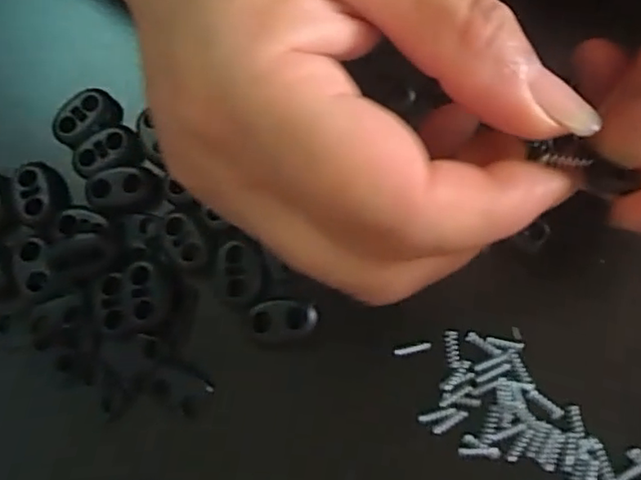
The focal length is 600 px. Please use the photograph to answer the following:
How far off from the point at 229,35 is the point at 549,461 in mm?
156

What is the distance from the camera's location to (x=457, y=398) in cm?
19.1

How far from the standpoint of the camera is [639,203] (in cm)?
11.2

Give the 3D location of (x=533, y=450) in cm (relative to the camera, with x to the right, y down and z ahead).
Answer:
(6.5, 6.0, 18.6)

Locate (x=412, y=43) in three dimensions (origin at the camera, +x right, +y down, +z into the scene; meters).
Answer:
(0.019, -0.039, 0.112)

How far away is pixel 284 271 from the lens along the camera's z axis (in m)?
0.20

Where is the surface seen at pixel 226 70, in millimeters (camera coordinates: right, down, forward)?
(-15, -29, 99)

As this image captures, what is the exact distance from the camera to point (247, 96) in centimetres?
9.9

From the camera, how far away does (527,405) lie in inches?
7.38

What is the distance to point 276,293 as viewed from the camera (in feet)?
0.66

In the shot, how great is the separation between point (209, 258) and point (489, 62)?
0.397ft

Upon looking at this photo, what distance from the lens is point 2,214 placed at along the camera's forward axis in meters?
0.21

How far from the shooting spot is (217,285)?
0.655ft

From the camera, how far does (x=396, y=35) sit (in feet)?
0.37
